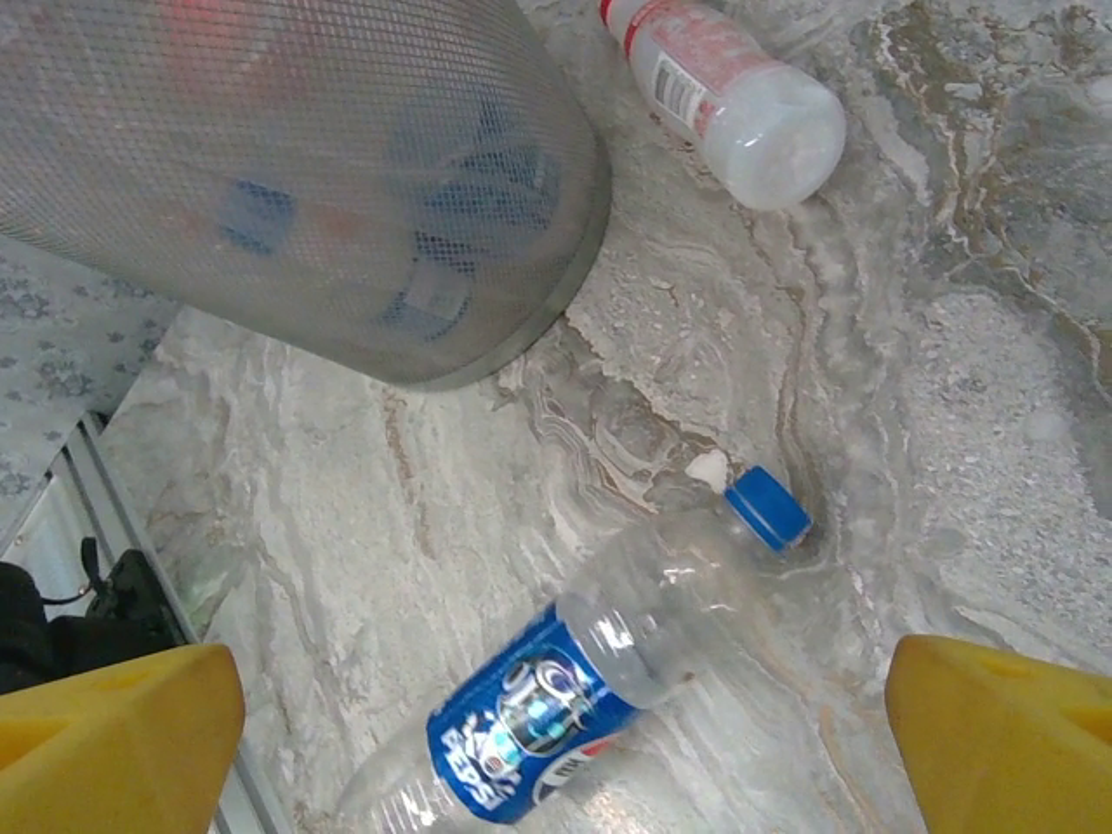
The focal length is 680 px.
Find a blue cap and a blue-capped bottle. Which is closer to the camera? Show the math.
Blue cap: at (758, 496), depth ≈ 25.1 cm
Blue-capped bottle: at (654, 607), depth ≈ 27.9 cm
Comparison: 25.1 < 27.9
Closer to the camera: blue cap
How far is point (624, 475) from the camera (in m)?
0.33
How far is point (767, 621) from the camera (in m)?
0.27
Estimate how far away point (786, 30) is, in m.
0.36
